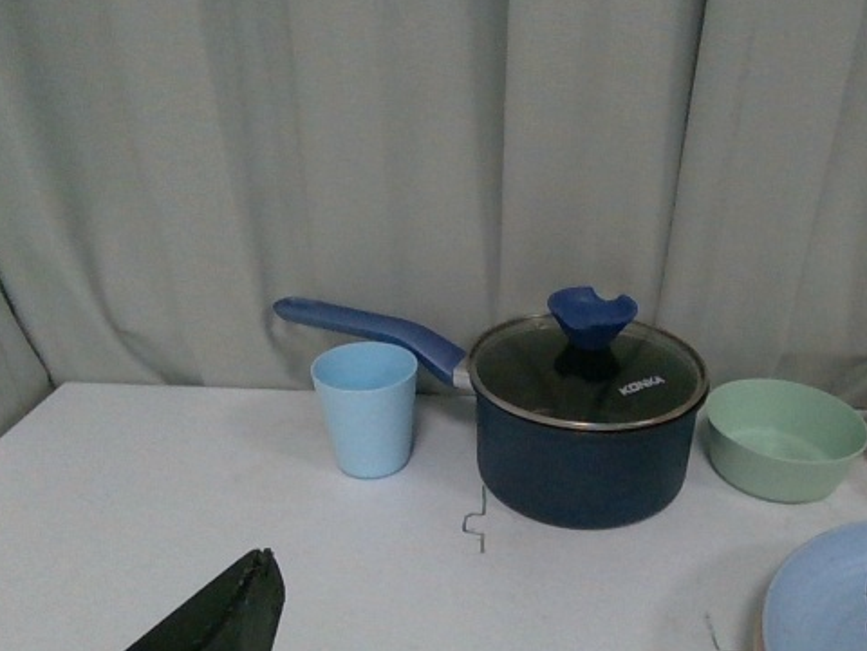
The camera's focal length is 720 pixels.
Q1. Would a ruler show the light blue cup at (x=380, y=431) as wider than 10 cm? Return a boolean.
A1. false

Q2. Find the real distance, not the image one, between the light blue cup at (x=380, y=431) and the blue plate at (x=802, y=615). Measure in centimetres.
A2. 30.1

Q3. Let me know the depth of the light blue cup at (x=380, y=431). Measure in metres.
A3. 0.524

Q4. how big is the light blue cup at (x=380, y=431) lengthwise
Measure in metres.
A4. 0.104

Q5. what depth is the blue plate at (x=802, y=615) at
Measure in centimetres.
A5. 40.9

